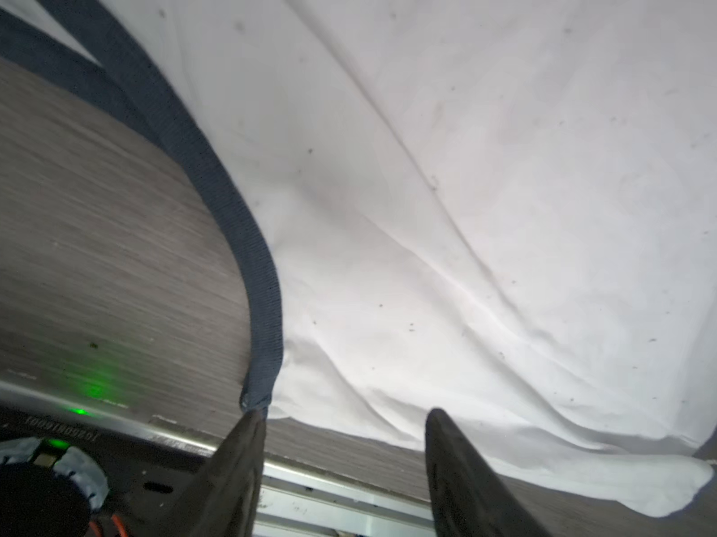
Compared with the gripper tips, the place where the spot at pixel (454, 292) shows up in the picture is higher.
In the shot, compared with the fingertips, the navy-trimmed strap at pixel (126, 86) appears higher.
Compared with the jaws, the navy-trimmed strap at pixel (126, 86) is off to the left.
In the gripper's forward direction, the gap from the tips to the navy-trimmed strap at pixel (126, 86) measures 7.7 centimetres.
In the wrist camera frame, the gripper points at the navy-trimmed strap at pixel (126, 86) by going up.
